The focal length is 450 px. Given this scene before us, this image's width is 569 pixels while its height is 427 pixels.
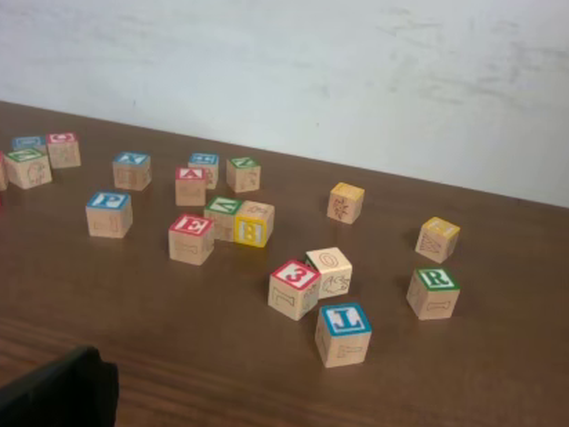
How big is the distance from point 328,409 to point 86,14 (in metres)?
0.582

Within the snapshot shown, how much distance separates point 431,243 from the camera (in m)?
0.439

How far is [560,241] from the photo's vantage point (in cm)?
50.2

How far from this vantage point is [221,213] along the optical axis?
428 mm

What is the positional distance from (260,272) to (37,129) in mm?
418

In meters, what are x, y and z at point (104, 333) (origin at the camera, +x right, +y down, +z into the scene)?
(-0.126, 0.084, 0.327)

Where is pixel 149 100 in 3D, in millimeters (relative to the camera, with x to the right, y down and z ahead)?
(-188, -160, 650)

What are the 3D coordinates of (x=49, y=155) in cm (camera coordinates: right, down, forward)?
(-26.0, -6.5, 52.1)

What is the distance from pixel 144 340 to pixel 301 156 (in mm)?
378

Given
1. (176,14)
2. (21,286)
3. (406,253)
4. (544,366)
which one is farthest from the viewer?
(176,14)

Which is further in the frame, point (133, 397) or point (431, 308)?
point (431, 308)

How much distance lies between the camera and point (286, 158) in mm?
629

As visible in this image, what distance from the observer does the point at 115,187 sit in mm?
511

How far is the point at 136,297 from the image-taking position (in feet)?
1.188

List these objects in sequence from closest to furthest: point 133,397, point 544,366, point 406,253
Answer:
point 133,397
point 544,366
point 406,253

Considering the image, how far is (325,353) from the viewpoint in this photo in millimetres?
312

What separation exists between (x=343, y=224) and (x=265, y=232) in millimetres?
100

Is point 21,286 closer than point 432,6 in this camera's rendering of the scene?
Yes

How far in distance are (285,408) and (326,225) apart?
231 millimetres

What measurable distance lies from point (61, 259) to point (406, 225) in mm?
343

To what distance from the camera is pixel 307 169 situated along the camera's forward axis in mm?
604

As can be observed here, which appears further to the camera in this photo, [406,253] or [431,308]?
[406,253]

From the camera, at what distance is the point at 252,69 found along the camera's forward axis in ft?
1.951
